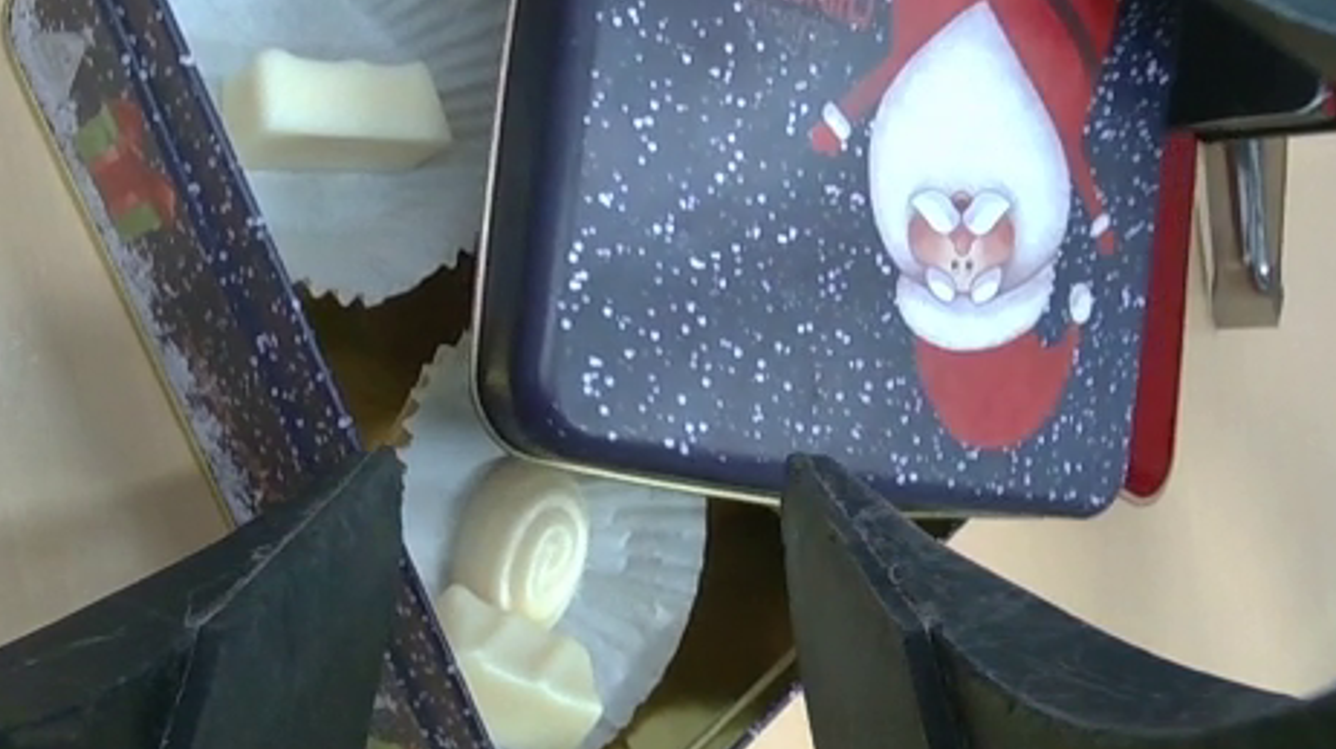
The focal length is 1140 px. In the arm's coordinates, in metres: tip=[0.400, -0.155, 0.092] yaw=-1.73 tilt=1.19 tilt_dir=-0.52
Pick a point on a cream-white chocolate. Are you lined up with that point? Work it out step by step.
Cream-white chocolate: at (296, 117)
Where the gripper would land, going straight down: (323, 492)
Offset right in the image ≈ -0.021 m
Offset up in the image ≈ 0.059 m
Image right, in the arm's axes = (cos(yaw), sin(yaw)) = (cos(-1.73), sin(-1.73)) = (-0.159, -0.987)
Image up, in the arm's axes = (-sin(yaw), cos(yaw)) = (0.987, -0.159)
Move = offset right × image right + offset up × image up = -0.021 × (-0.159, -0.987) + 0.059 × (0.987, -0.159) = (0.062, 0.011) m
New position = tip + move = (0.400, -0.155) + (0.062, 0.011) = (0.462, -0.144) m
Distance to move = √(0.062² + 0.011²) = 0.063 m
Lined up (within 0.02 m)? 0.063 ≥ 0.02, so no
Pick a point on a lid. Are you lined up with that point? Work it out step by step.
Lid: at (831, 160)
Where the gripper would land, going straight down: (323, 492)
Offset right in the image ≈ 0.064 m
Offset up in the image ≈ 0.060 m
Image right, in the arm's axes = (cos(yaw), sin(yaw)) = (cos(-1.73), sin(-1.73)) = (-0.159, -0.987)
Image up, in the arm's axes = (-sin(yaw), cos(yaw)) = (0.987, -0.159)
Move = offset right × image right + offset up × image up = 0.064 × (-0.159, -0.987) + 0.060 × (0.987, -0.159) = (0.049, -0.073) m
New position = tip + move = (0.400, -0.155) + (0.049, -0.073) = (0.449, -0.228) m
Distance to move = √(0.049² + (-0.073)²) = 0.088 m
Lined up (within 0.02 m)? 0.088 ≥ 0.02, so no
